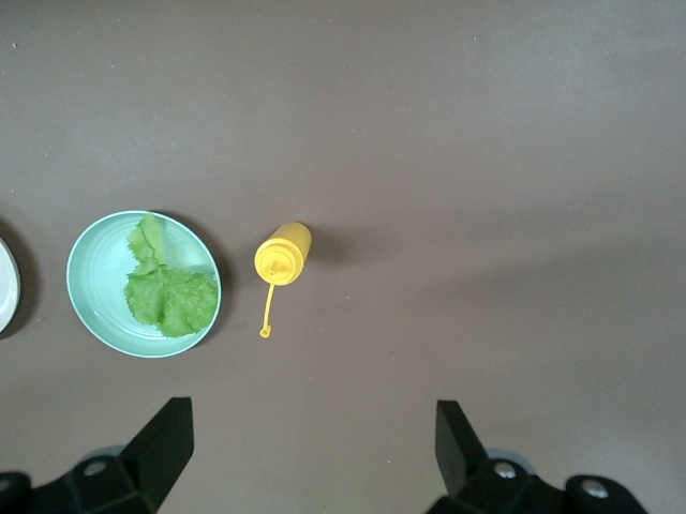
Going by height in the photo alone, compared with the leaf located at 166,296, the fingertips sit lower.
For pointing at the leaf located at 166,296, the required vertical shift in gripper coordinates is down.
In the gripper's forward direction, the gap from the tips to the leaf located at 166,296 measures 38.2 cm.
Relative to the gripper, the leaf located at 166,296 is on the left.
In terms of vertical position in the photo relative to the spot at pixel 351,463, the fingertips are further up.
